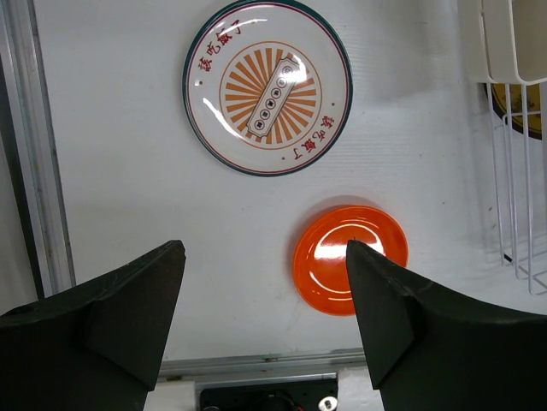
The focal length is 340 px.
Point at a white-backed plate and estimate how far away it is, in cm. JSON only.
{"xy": [268, 90], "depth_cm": 35.7}
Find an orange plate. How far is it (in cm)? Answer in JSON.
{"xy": [320, 274], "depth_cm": 42.8}
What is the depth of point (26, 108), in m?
0.344
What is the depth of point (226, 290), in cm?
42.4
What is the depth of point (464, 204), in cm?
43.5
